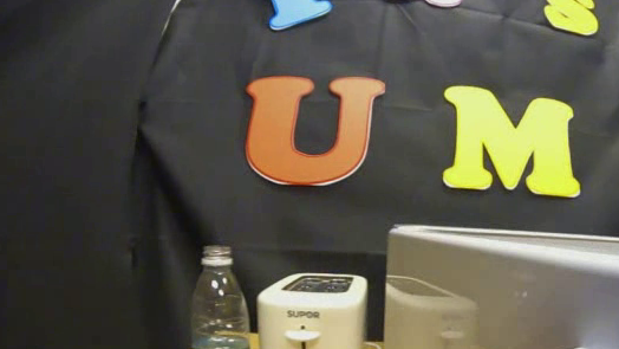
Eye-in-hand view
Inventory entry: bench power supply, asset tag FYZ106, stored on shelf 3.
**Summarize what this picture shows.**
A white toaster, a plastic bottle and a shiny silver object stand in front of a black cloth with large colourful letters on it.

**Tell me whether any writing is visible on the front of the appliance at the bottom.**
Yes, it reads SUPOR.

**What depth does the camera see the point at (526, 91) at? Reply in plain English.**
31.7in, roughly.

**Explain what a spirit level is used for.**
A spirit level is used to check whether a surface is perfectly horizontal or vertical.

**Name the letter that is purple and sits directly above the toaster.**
It's a U, but it's orange, not purple.

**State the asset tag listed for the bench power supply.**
The bench power supply's asset tag is FYZ106.

